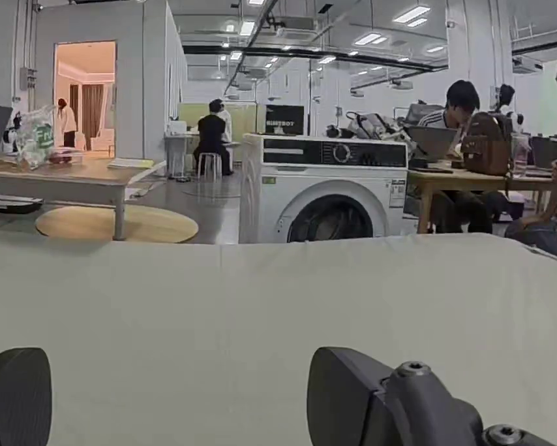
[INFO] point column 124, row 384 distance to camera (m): 0.38
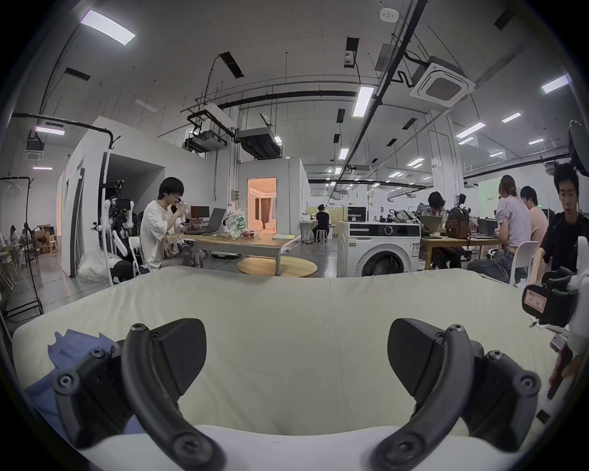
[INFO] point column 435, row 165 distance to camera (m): 4.81
